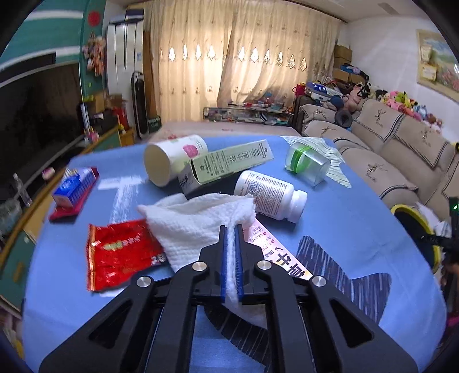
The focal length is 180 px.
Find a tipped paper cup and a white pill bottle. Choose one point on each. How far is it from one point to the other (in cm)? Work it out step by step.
Tipped paper cup: pixel (172, 161), depth: about 21.0 cm
White pill bottle: pixel (270, 195), depth: about 19.4 cm
Difference in the image plane: about 12.3 cm
Depth difference = 21.0 - 19.4 = 1.6 cm
Total distance = sqrt(difference in the image plane^2 + depth difference^2) = sqrt(12.3^2 + 1.6^2) = 12.4 cm
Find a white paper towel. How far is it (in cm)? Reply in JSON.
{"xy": [198, 221], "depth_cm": 13.4}
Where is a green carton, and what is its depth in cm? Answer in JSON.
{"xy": [229, 165], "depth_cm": 20.3}
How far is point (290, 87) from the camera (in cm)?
234.1
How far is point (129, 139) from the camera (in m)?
1.889
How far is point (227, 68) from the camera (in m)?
2.195
